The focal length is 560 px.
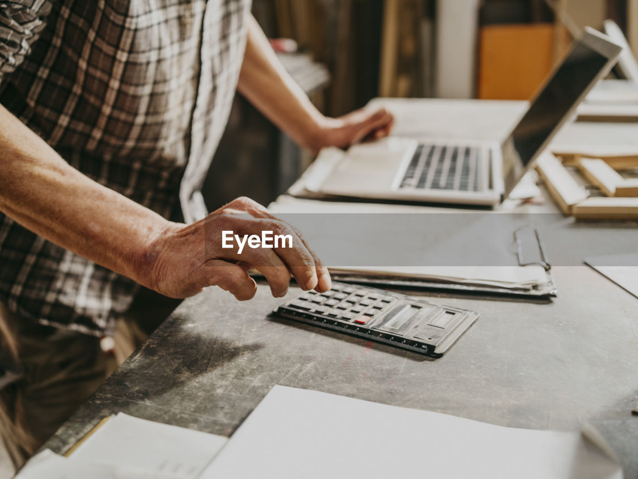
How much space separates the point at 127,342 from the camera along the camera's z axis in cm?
120

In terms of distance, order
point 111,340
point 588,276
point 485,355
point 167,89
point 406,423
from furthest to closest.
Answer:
point 111,340 > point 167,89 > point 588,276 > point 485,355 > point 406,423

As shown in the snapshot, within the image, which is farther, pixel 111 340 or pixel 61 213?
pixel 111 340

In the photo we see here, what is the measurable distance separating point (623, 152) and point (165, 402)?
106 cm

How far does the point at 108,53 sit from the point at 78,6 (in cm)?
8

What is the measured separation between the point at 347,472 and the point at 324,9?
3.08 m

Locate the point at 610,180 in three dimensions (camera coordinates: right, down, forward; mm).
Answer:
(543, -110, 1057)

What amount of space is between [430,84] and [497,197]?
2.30 meters

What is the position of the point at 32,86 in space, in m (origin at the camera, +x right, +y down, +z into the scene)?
(-0.46, -0.25, 0.90)

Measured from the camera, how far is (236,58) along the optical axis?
117 centimetres

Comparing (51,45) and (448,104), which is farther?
(448,104)

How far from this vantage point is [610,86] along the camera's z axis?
6.38ft

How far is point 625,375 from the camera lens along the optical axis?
23.0 inches

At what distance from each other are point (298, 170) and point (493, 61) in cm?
118

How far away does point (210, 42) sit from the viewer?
106cm

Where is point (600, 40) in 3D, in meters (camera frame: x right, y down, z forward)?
(0.49, -0.35, 0.98)

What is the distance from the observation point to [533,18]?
2.98 metres

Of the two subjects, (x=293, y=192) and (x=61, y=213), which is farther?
(x=293, y=192)

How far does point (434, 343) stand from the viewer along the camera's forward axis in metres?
0.62

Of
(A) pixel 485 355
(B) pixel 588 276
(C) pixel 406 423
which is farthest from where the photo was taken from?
(B) pixel 588 276

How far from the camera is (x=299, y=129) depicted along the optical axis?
4.48 ft

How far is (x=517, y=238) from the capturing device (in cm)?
89

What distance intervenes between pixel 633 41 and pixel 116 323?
114 inches
